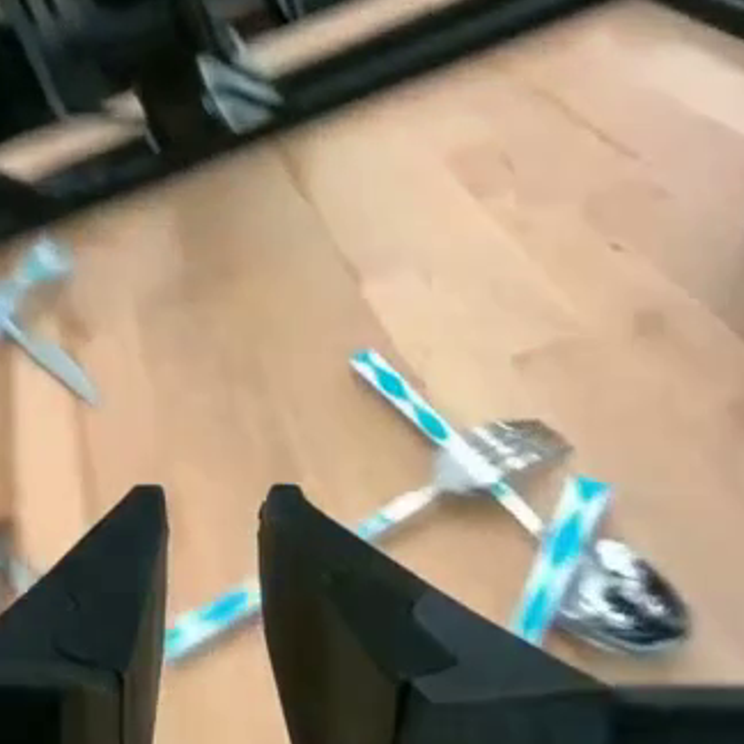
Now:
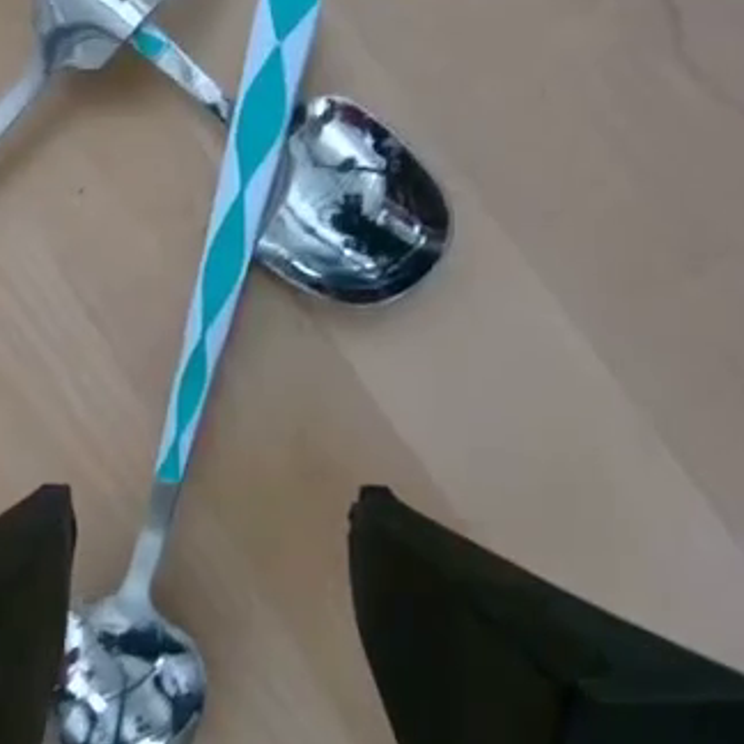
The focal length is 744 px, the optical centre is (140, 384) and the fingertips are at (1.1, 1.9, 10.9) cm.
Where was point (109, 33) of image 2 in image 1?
[477, 481]
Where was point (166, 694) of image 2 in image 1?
out of view
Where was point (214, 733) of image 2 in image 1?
out of view
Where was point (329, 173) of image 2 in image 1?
[604, 576]
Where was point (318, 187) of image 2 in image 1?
[597, 581]
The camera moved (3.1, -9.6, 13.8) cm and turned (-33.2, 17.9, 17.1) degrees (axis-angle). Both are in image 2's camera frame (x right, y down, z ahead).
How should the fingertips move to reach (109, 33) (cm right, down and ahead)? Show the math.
Match in image 1: (477, 481)
Lens distortion: small
With the camera's turn undone = (477, 481) rotated by (33.2, -17.9, -17.1) degrees = (193, -38)
Shift in x = 193 - 109 = 84 px
Pixels from centre = 193 - 140 = 53 px
Depth = (focal length * move right - pixels from centre * move ahead) / shift = (744 * 3.1 - 53 * 13.8) / 84 = (2306.4 - 731.4) / 84 = 1575 / 84 = 18.8 cm
Right of the camera = (x - centre x) * depth / focal length = (109 - 140) * 18.8 / 744 = -0.8 cm
Down from the camera = (y - centre y) * depth / focal length = (33 - 384) * 18.8 / 744 = -8.9 cm
From the fingertips = (right, down, depth) - fingertips = (-0.8, -8.9, 18.8) - (1.1, 1.9, 10.9) = (-1.9, -10.8, 7.9) cm
Is that point where the fingertips would close? no
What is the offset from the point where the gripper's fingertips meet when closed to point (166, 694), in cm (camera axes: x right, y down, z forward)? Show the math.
Match in image 1: out of view, so can't triangulate
Depth: about 16.7 cm
Right of the camera = (x - centre x) * depth / focal length = (166 - 140) * 16.7 / 744 = 0.6 cm
Down from the camera = (y - centre y) * depth / focal length = (694 - 384) * 16.7 / 744 = 7.0 cm
From the fingertips = (right, down, depth) - fingertips = (0.6, 7.0, 16.7) - (1.1, 1.9, 10.9) = (-0.5, 5.1, 5.8) cm
Is that point where the fingertips would close? no
